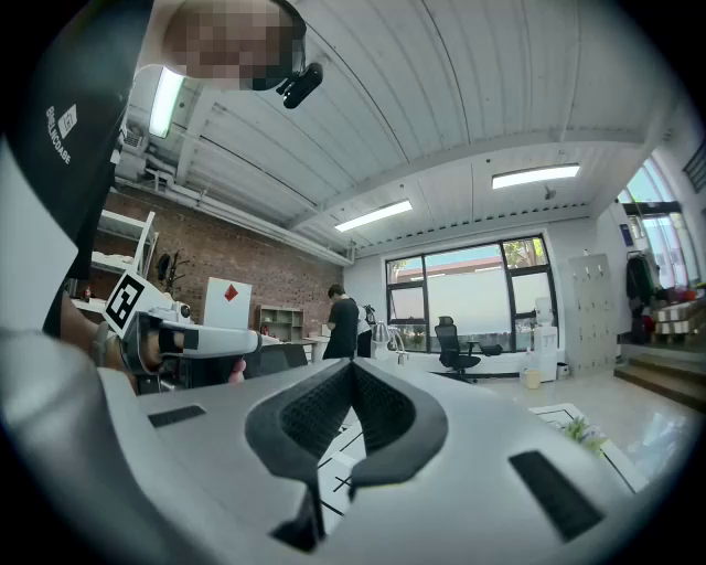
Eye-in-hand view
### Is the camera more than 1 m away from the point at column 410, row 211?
yes

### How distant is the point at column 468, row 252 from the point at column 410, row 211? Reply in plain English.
Somewhere around 1.62 m.

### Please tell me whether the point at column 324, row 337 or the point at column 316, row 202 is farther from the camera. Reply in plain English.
the point at column 324, row 337

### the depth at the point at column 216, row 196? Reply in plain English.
Approximately 2.03 m.

